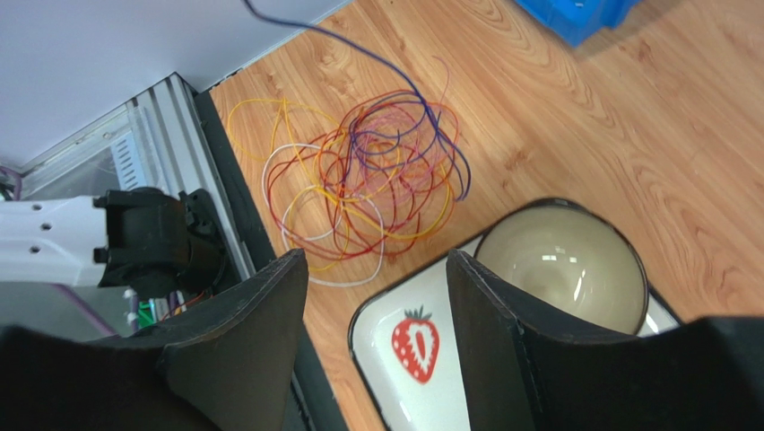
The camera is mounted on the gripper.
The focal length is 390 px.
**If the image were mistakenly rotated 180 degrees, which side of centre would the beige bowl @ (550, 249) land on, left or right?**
Left

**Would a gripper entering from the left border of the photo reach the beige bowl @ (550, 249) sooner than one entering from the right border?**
No

